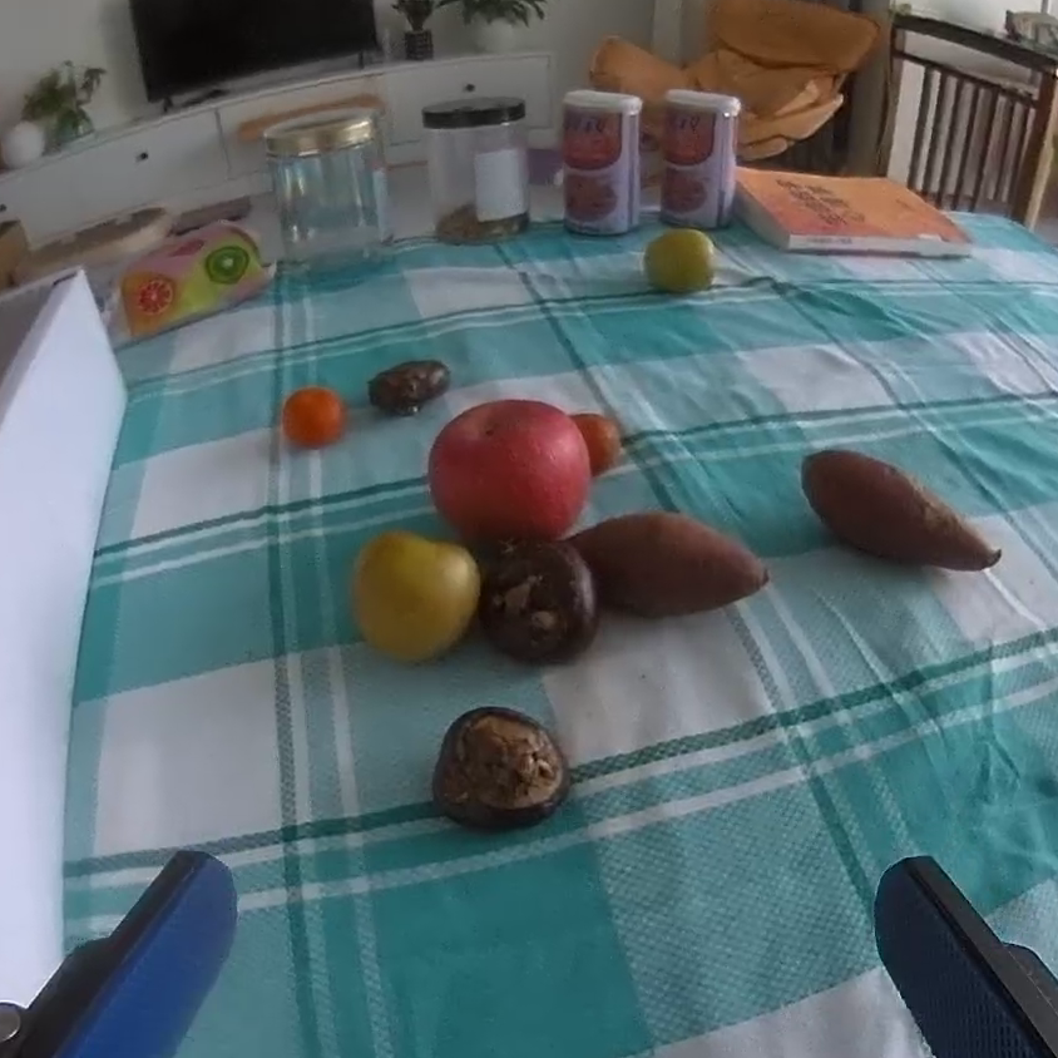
[request] Should I tell a person facing the camera to turn to their left from the brown sweet potato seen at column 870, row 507 to find the dark wrinkled fruit seen at column 500, row 772?
[reply] no
[request] If the photo were rotated 90 degrees clockwise, which would be further left: the dark wrinkled fruit seen at column 500, row 772 or the brown sweet potato?
[reply] the dark wrinkled fruit
[request] If the brown sweet potato were dragged vertically to the bottom of the photo, would the bottom-right quarter contain it?
[reply] yes
[request] Scanning this photo from top to bottom, which do you reach first, the yellow fruit seen at column 418, row 586 or the dark wrinkled fruit seen at column 500, row 772?
[reply] the yellow fruit
